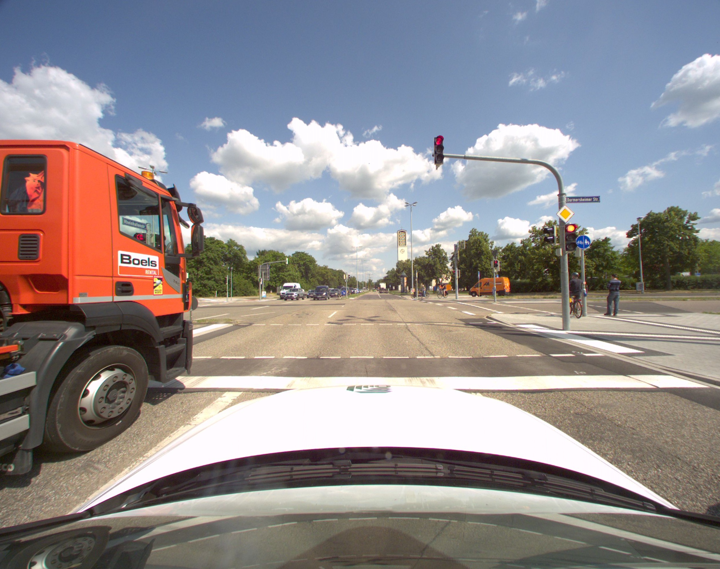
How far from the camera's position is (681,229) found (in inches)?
1184

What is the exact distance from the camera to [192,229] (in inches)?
152

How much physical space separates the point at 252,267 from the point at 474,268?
48.7 meters

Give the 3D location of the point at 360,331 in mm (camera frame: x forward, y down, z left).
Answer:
(8814, 1563, 134)

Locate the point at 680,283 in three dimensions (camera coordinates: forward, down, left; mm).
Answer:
(36184, 29, -42306)

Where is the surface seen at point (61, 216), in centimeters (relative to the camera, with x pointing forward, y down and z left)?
(238, -58, 268)

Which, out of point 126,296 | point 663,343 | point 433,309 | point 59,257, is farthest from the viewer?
point 433,309

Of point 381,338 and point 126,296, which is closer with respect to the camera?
point 126,296

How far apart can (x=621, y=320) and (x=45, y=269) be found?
48.1 feet

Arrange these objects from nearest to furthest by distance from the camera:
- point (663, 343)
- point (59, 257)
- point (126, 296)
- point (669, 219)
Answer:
1. point (59, 257)
2. point (126, 296)
3. point (663, 343)
4. point (669, 219)

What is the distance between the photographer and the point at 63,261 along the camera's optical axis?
242cm

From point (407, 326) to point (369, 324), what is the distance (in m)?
1.48

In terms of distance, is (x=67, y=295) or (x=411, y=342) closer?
(x=67, y=295)

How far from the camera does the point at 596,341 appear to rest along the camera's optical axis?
6.59 m

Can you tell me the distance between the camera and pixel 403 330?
8.84 metres

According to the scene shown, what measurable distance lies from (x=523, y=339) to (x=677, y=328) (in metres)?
5.11

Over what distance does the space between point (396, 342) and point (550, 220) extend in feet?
127

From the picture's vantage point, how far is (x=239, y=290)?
55742 mm

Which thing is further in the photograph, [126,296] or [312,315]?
[312,315]

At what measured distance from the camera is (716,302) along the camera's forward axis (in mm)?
15093

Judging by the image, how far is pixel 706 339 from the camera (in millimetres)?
6505

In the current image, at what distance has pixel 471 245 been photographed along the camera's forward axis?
56367 mm

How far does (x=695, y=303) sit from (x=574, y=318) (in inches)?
440
